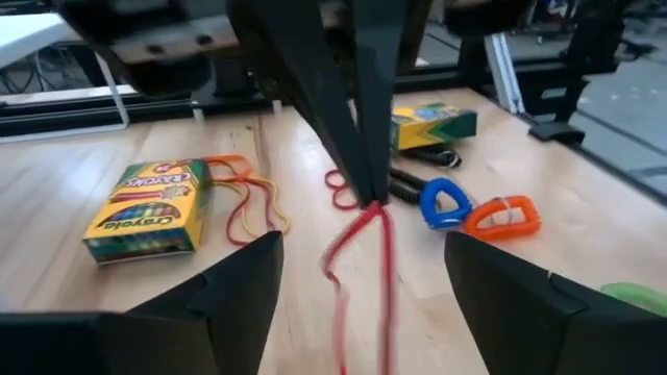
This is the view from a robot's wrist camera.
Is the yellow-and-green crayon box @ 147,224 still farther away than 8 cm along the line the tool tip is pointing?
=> yes
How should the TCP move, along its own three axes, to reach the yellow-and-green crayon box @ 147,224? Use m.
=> 0.148 m to the left; 0.051 m down; 0.124 m forward
